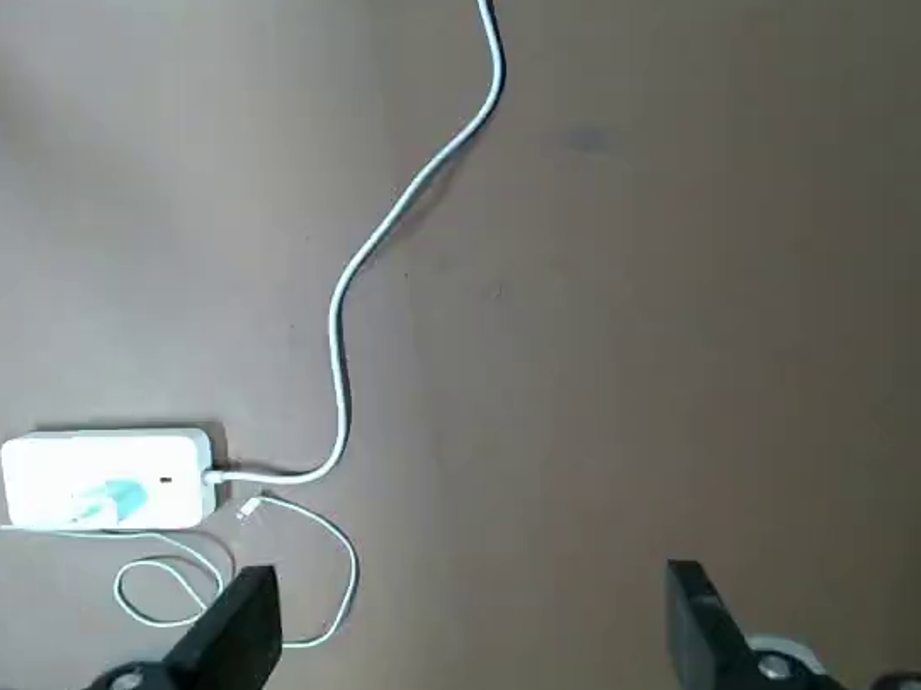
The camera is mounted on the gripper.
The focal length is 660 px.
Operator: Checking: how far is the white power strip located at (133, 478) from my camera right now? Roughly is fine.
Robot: 59 centimeters
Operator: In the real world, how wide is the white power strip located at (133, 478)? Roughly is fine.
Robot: 9 centimeters
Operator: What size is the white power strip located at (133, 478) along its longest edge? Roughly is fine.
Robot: 19 centimeters
